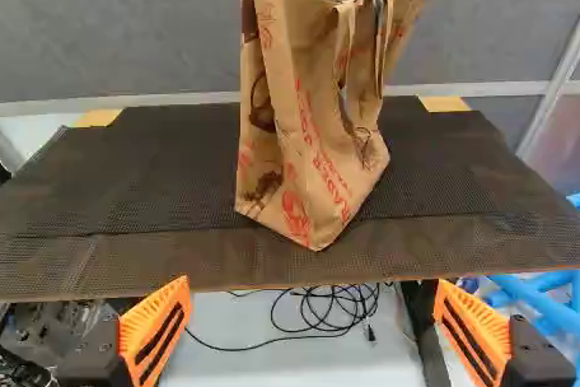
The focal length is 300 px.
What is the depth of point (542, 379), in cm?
11.2
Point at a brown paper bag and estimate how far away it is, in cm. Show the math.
Location: (317, 55)
Edge pixels: (328, 244), (334, 1)
Size in the image = sqrt((334 - 328)**2 + (244 - 1)**2) = 243 px
Real size ~ 30.3 cm
Depth = focal length * real size / size in the image = 300 * 30.3 / 243 = 37.4 cm
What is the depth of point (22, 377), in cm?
70.1
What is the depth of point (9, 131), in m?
0.927
